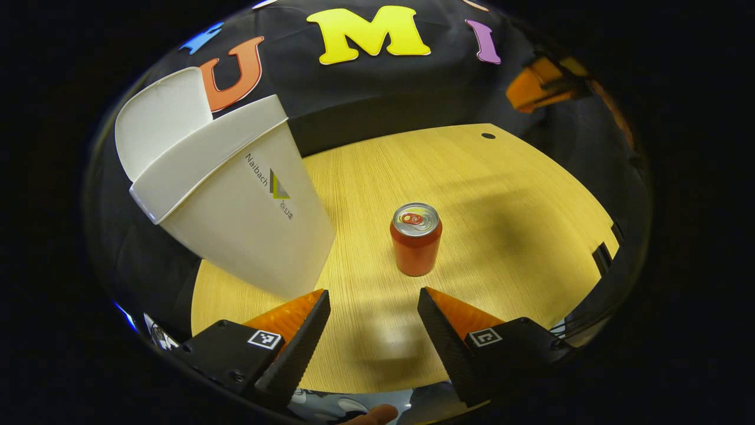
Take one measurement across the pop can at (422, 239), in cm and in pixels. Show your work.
Real size ~ 5.2 cm
Opposite edges: (392, 239), (440, 239)
Apparent size = 440 - 392 = 48 px
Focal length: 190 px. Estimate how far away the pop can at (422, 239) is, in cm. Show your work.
Distance = focal length * real size / apparent size = 190 * 5.2 / 48 = 20.6 cm
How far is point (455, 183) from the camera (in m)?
0.381
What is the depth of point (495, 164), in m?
0.400
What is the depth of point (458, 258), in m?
0.261
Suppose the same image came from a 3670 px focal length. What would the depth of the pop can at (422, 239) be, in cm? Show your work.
Distance = focal length * real size / apparent size = 3670 * 5.2 / 48 = 397.6 cm
